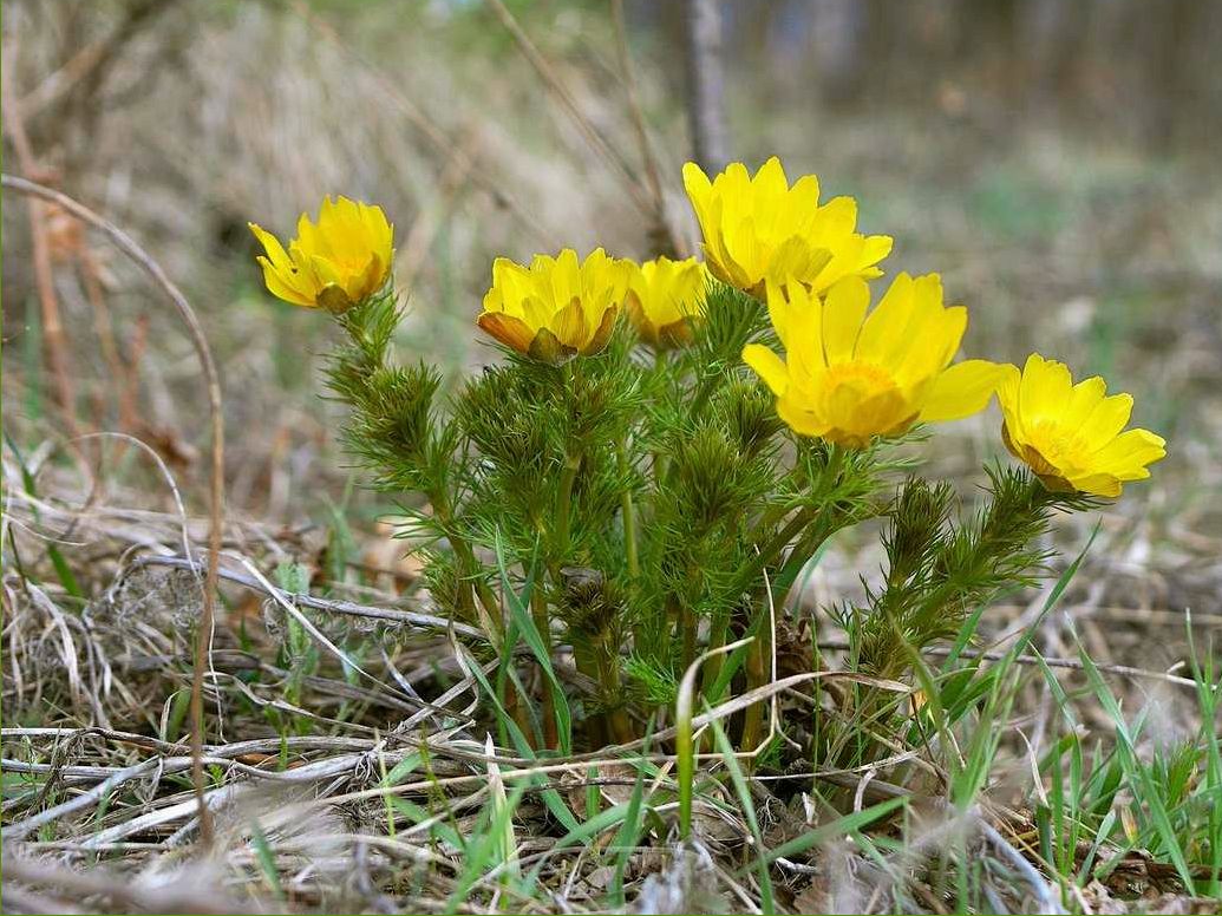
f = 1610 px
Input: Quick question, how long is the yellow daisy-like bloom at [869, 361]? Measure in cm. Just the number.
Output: 6
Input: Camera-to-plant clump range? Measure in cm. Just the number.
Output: 37
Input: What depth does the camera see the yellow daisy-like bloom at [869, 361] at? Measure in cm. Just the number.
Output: 36
